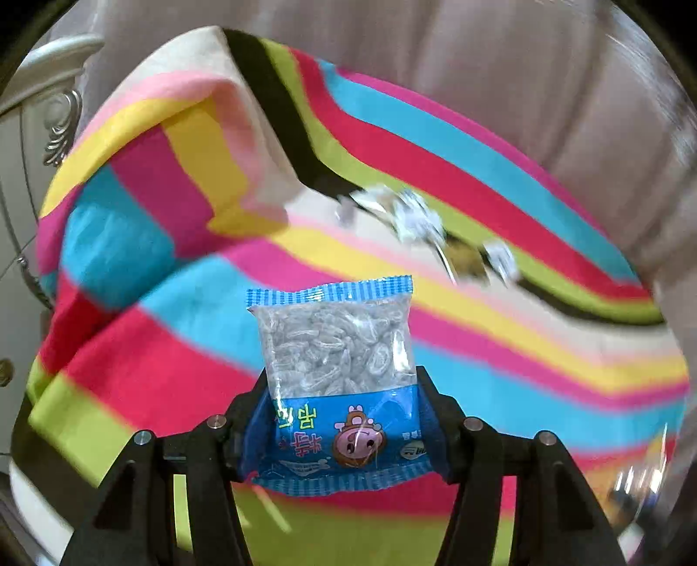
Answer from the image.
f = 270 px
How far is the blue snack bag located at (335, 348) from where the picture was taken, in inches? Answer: 4.3 inches.
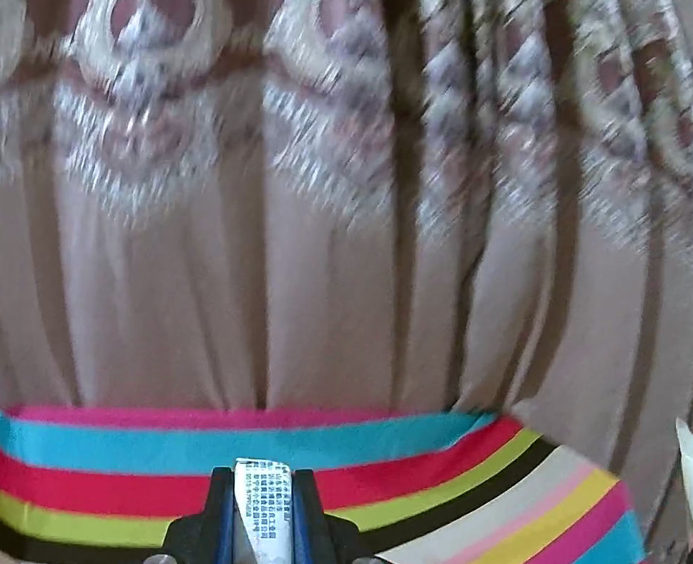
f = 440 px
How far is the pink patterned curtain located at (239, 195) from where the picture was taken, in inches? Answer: 21.6 inches.
